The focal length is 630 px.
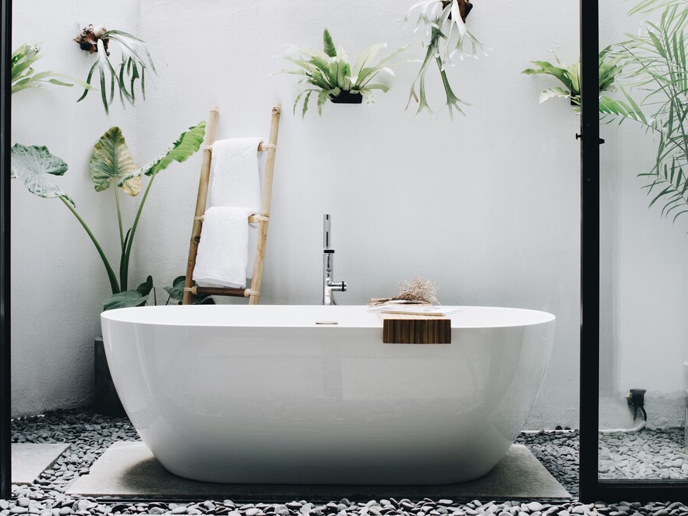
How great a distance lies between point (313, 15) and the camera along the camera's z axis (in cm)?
313

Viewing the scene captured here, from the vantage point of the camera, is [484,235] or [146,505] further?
[484,235]

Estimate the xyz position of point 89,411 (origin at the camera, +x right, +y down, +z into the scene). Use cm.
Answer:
(-123, 74, 307)

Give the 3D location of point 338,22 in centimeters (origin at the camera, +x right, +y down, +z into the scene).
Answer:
(-3, -116, 311)

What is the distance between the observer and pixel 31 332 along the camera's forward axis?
3.00 m

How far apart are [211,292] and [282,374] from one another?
1.15 m

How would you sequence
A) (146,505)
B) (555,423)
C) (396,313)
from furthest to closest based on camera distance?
1. (555,423)
2. (396,313)
3. (146,505)

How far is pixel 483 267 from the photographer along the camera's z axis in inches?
118

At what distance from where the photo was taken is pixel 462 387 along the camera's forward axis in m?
1.98

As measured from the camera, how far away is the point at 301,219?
10.3 feet

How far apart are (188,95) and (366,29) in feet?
3.13

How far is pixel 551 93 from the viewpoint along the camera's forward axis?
289 centimetres

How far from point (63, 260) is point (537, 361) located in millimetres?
2263

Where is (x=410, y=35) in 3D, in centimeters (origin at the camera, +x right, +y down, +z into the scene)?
(32, -108, 306)

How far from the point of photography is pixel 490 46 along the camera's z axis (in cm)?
302

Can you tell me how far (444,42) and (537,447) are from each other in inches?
75.1

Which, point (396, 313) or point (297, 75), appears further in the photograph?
point (297, 75)

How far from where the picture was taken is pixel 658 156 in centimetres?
187

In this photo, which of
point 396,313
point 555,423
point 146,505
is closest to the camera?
point 146,505

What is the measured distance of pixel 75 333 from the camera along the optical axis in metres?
3.11

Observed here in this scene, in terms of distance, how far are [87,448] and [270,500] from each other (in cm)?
96

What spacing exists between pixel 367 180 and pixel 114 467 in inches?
66.2
